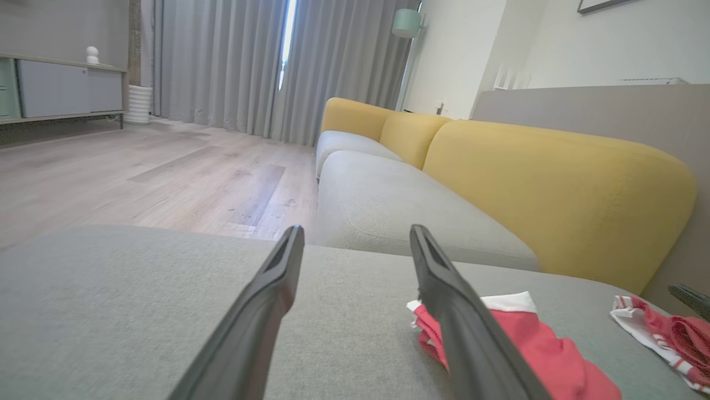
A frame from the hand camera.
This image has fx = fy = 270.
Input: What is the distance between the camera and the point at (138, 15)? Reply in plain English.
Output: The camera is separated from the point at (138, 15) by 2.34 m.
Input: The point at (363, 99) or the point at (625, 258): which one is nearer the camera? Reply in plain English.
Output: Of the point at (363, 99) and the point at (625, 258), the one in front from the camera's view is the point at (625, 258).
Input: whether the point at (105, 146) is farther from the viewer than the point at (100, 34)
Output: no
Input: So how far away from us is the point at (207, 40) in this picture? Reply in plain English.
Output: From the lens, the point at (207, 40) is about 3.00 m away.
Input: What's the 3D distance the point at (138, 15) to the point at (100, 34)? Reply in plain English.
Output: Measured in 3D, the distance from the point at (138, 15) to the point at (100, 34) is 0.38 m.
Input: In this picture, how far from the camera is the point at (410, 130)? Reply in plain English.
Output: The point at (410, 130) sits 1.96 m from the camera.
